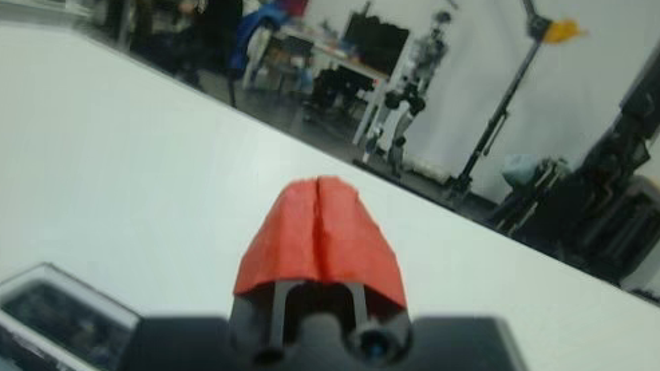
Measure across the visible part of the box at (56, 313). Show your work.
Actual span ~ 5.3 cm
Endpoints: (22, 368), (78, 280)
Span in the image = sqrt((78 - 22)**2 + (368 - 280)**2) = 104 px
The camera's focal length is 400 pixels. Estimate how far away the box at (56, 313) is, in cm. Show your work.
Depth = focal length * actual span / span in the image = 400 * 5.3 / 104 = 20.4 cm
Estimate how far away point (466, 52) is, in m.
3.04
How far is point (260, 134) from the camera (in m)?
0.66
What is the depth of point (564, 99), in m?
2.86
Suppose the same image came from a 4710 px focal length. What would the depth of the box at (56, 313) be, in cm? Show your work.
Depth = focal length * actual span / span in the image = 4710 * 5.3 / 104 = 240.0 cm
